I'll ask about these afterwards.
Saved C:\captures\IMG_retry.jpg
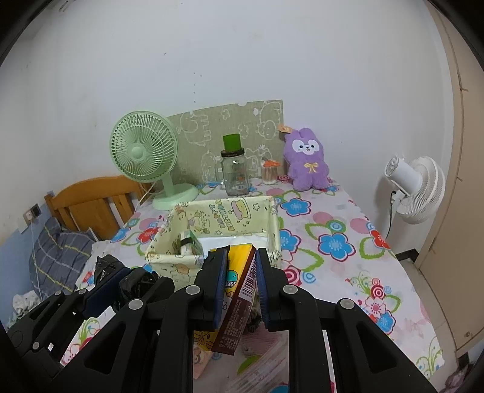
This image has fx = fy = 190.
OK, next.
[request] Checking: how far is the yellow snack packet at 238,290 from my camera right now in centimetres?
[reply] 9.8 cm
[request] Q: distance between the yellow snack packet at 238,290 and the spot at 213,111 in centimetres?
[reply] 62.3 cm
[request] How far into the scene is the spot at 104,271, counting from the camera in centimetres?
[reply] 12.4 cm
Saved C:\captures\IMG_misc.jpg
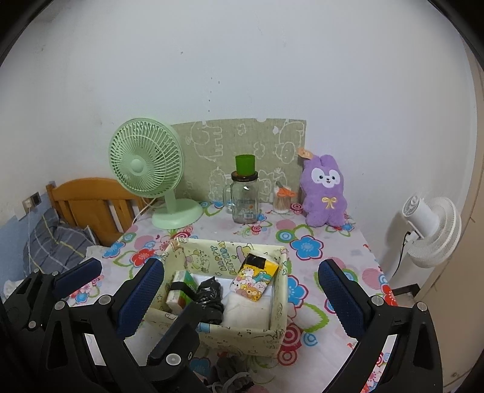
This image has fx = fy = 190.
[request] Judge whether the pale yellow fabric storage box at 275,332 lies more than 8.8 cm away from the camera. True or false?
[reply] True
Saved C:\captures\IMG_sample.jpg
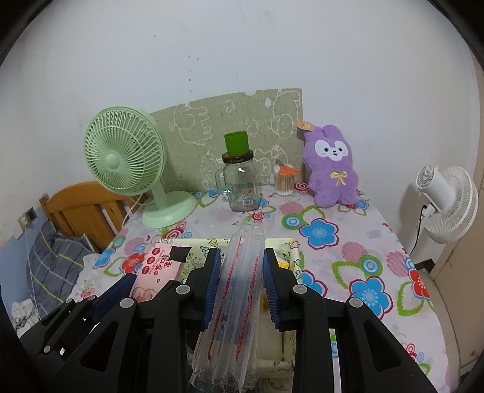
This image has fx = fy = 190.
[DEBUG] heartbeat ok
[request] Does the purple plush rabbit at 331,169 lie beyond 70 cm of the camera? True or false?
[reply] False
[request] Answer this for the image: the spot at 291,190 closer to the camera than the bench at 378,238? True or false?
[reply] False
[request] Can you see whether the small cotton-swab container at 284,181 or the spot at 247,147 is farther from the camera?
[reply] The small cotton-swab container at 284,181
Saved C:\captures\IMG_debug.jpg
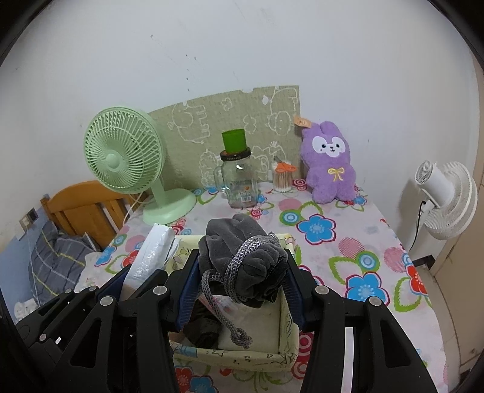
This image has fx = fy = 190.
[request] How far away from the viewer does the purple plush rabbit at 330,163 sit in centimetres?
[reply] 39.7 cm
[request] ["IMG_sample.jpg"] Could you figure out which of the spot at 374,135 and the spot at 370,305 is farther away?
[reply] The spot at 374,135
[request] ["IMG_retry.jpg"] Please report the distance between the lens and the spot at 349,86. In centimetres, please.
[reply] 49.5 cm
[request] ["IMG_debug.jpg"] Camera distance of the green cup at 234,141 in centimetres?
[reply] 38.5 cm
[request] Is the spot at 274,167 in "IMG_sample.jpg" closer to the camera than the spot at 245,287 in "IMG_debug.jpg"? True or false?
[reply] False
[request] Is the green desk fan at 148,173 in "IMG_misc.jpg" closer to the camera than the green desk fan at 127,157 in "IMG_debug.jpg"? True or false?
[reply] False
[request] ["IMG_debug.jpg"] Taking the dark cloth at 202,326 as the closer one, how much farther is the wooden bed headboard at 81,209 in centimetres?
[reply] 49.6 cm
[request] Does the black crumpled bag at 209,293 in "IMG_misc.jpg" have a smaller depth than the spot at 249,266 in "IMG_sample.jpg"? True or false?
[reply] False
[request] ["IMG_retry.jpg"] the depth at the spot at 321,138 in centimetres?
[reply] 61.2 cm
